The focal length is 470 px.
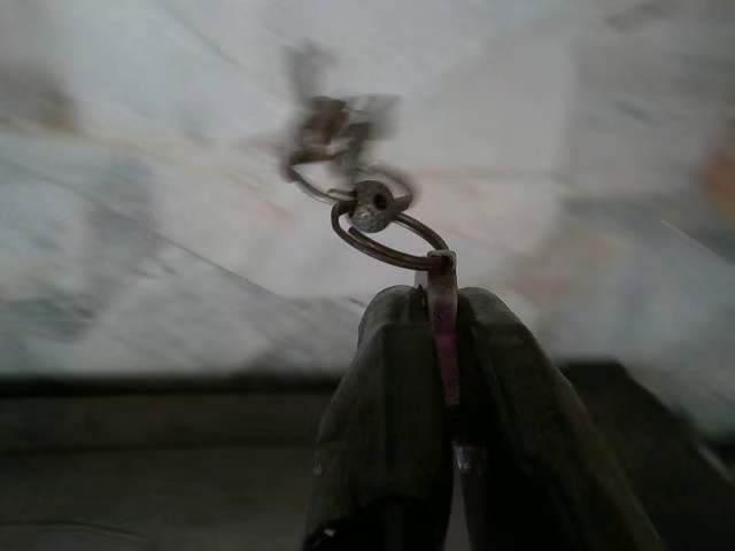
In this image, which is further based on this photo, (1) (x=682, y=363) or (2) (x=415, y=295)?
(1) (x=682, y=363)

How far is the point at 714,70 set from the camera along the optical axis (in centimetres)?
83.2

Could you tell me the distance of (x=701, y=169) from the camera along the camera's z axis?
0.845m

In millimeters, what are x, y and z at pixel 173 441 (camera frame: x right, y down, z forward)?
(-367, 329, 878)

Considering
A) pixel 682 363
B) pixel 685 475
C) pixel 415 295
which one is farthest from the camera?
pixel 682 363

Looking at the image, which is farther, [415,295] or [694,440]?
[694,440]

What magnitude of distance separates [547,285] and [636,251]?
0.560ft

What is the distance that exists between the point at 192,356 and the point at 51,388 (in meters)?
0.331

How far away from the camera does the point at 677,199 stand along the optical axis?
83.4 cm

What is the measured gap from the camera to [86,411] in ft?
3.027

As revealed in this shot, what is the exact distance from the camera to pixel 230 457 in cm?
85.4

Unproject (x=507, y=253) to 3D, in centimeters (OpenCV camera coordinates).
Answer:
(25.5, -3.0, 82.9)

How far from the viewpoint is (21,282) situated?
0.785 meters

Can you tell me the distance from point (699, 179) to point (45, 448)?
1.325 m

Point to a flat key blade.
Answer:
[445, 343]

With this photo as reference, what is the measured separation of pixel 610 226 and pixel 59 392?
1.133 m

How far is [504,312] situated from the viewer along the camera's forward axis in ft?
0.262

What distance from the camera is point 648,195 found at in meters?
0.832
